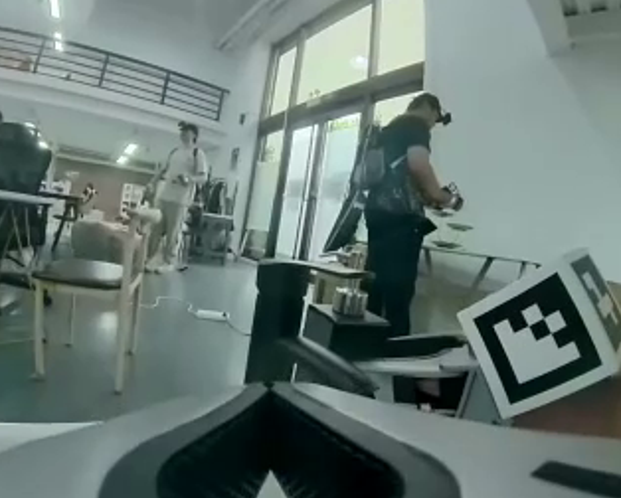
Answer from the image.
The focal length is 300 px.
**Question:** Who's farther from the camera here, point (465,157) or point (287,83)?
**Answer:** I'd go with point (287,83).

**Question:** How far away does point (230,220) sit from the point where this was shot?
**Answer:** The camera is 4.36 meters from point (230,220).

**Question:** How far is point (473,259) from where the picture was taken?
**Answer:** Around 2.13 meters.

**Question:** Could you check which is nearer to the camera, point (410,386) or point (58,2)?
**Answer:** Point (410,386) sits closer.

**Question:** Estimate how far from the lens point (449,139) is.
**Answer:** Estimated at 2.45 meters.

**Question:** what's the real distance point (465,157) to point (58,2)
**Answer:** I get 6.83 meters.

